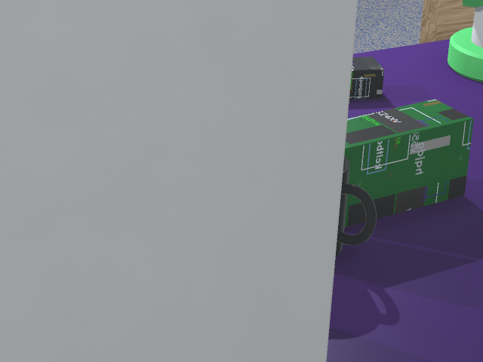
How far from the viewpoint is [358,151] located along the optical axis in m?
1.541

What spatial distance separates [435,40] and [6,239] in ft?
8.757

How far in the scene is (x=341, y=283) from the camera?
146.5 cm

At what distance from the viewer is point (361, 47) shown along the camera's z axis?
13.565ft

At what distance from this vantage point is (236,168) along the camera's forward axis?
1079 mm

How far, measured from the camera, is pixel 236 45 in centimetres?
103.9

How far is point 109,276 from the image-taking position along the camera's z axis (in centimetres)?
106.5

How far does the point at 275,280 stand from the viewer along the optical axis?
1.135 meters

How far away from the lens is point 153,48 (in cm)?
101.0

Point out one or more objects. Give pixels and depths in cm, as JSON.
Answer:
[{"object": "box", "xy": [407, 157], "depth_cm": 158.3}]

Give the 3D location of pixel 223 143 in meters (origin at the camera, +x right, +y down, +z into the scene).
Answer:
(-0.012, -0.025, 1.065)

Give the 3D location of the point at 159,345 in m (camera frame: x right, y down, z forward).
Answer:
(-0.057, 0.115, 1.109)

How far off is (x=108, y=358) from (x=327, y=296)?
17.4 cm

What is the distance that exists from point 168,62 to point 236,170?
0.101 meters

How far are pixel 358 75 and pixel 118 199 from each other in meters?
0.864

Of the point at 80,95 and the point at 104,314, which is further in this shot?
the point at 104,314

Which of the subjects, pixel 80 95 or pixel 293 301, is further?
pixel 293 301
